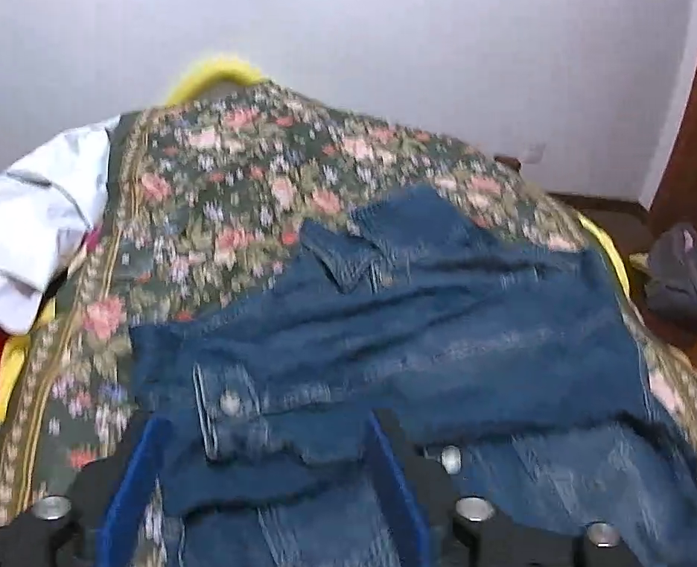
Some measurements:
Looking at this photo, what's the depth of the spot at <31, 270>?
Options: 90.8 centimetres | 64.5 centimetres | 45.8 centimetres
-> 45.8 centimetres
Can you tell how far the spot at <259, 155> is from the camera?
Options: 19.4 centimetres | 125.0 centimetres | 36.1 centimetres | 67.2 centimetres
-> 67.2 centimetres
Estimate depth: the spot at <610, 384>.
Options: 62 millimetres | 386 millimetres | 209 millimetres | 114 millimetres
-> 386 millimetres
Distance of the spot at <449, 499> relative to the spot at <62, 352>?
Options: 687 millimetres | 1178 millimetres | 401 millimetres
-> 401 millimetres
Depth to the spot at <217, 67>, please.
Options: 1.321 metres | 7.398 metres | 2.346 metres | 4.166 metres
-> 1.321 metres
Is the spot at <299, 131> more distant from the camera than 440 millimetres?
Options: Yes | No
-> Yes
